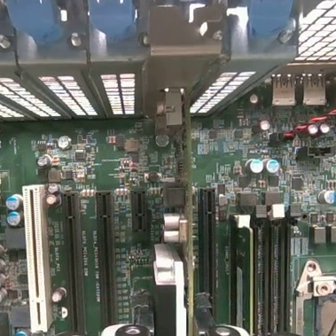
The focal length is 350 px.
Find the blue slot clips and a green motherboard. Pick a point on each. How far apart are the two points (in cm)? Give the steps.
Blue slot clips: pixel (36, 10), depth ≈ 8.7 cm
Green motherboard: pixel (125, 161), depth ≈ 21.2 cm
Offset across the image ≈ 2.7 cm
Depth offset = 21.2 − 8.7 = 12.5 cm
Total distance = √(offset across the image² + depth offset²) = √(2.7² + 12.5²) = 12.8 cm
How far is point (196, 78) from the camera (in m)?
0.123
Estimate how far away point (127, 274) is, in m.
0.217
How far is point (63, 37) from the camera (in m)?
0.098
